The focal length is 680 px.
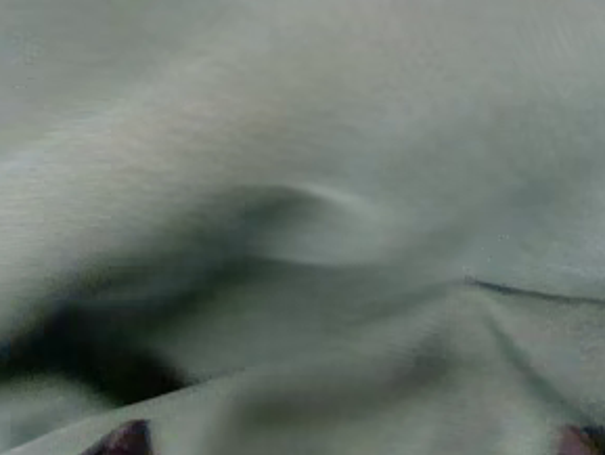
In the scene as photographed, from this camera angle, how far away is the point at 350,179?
0.362 feet

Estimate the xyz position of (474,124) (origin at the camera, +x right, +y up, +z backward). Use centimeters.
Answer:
(2.6, 1.6, -10.2)

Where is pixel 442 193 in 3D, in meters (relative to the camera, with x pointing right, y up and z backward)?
(0.023, 0.005, -0.108)

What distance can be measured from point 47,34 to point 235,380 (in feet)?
0.229

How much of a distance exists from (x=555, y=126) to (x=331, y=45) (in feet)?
0.120

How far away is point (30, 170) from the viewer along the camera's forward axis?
0.125 m

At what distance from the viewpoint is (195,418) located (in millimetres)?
123

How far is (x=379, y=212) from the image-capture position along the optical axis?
11.2cm

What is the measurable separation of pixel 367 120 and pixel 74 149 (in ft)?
0.169

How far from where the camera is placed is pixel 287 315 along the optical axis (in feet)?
0.407

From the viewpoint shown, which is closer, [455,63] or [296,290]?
[455,63]

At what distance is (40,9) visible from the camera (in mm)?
124

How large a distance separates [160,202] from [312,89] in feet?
0.108

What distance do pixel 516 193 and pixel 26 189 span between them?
0.085 meters

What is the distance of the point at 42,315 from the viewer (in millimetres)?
132

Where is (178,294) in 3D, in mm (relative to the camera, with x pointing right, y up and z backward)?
(-22, -12, -127)

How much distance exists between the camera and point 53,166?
0.123 m

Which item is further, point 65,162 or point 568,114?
point 65,162

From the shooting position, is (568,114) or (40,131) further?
(40,131)

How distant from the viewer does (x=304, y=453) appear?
12.2 cm

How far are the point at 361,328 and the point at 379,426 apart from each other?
18 mm
